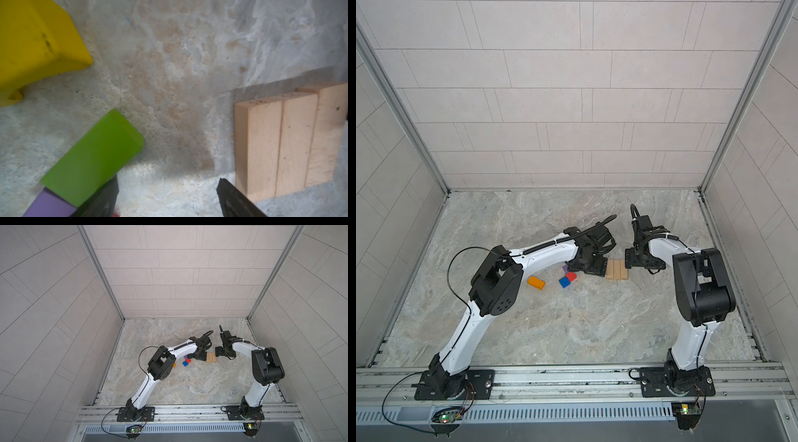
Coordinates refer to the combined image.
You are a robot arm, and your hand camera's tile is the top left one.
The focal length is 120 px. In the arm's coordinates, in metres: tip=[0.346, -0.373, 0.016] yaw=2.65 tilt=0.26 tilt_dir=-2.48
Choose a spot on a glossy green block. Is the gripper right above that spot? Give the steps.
Glossy green block: pixel (94, 159)
Going straight down, the gripper lands at: (166, 179)
Offset right in the image ≈ -0.046 m
Offset up in the image ≈ 0.030 m
Image right, in the arm's axes = (cos(yaw), sin(yaw)) = (cos(2.65), sin(2.65)) = (-0.882, 0.472)
Image up, in the arm's axes = (-sin(yaw), cos(yaw)) = (-0.472, -0.882)
Move = offset right · image right + offset up · image up = -0.046 · (-0.882, 0.472) + 0.030 · (-0.472, -0.882) = (0.026, -0.048) m
Goal = tip + move = (0.346, -0.373) + (0.026, -0.048) = (0.372, -0.421) m
Length of the move = √(0.026² + (-0.048)²) = 0.055 m
Lined up (within 0.02 m)? 0.055 ≥ 0.02, so no
